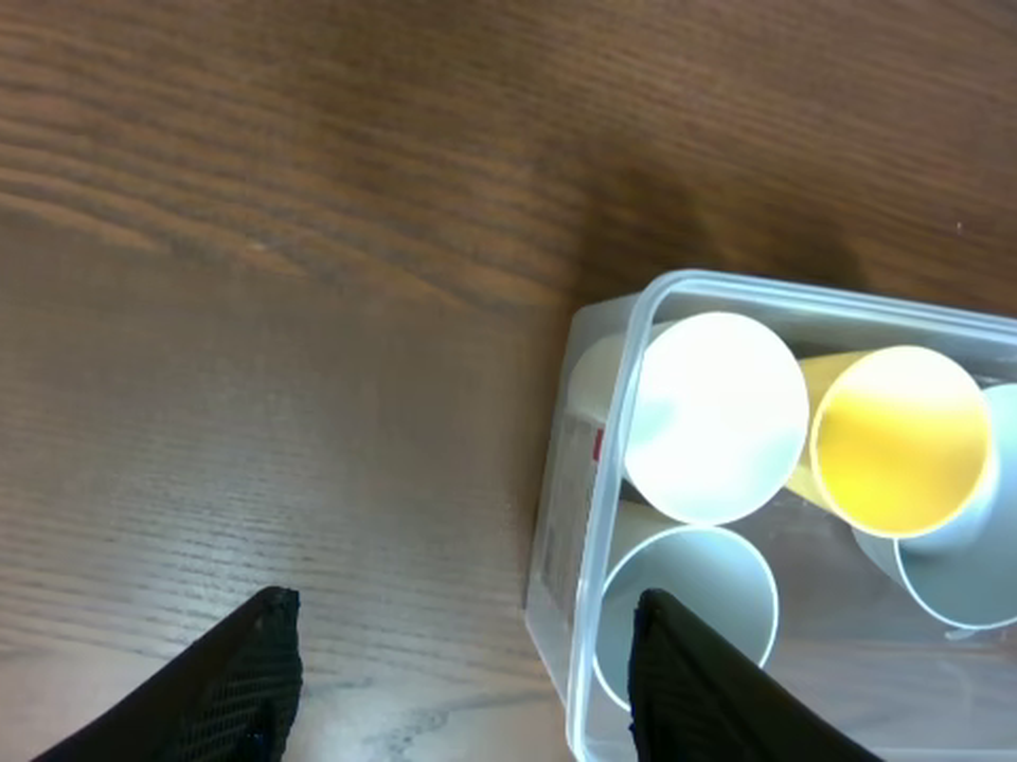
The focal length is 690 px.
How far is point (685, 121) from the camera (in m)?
0.332
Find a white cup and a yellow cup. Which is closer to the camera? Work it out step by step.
White cup: pixel (984, 572), depth ~ 35.1 cm
Yellow cup: pixel (895, 462), depth ~ 28.9 cm
Comparison: 28.9 < 35.1
Closer: yellow cup
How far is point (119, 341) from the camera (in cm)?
29.4
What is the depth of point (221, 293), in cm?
30.0
